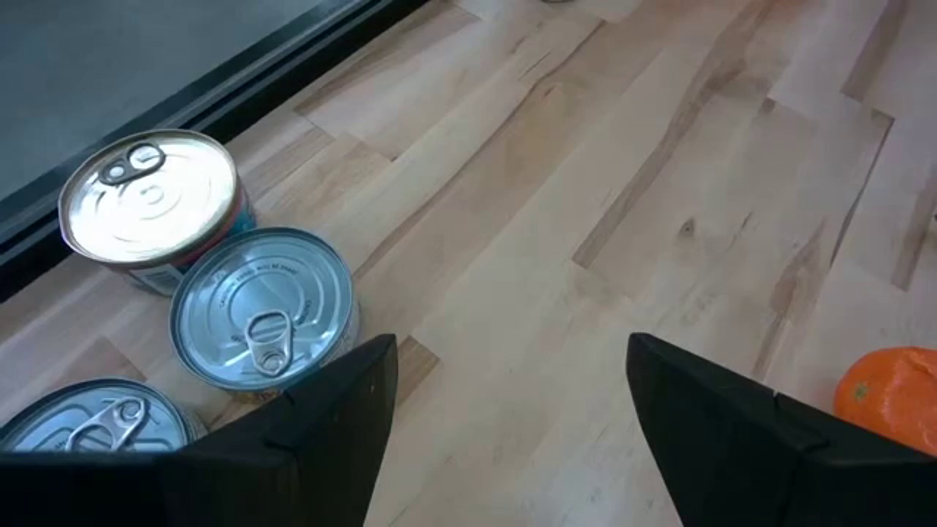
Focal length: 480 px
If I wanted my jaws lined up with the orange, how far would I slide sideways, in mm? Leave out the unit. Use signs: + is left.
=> -176
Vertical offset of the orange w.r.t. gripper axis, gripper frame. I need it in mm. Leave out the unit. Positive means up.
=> -68
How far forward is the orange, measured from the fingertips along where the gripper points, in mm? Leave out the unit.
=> 84
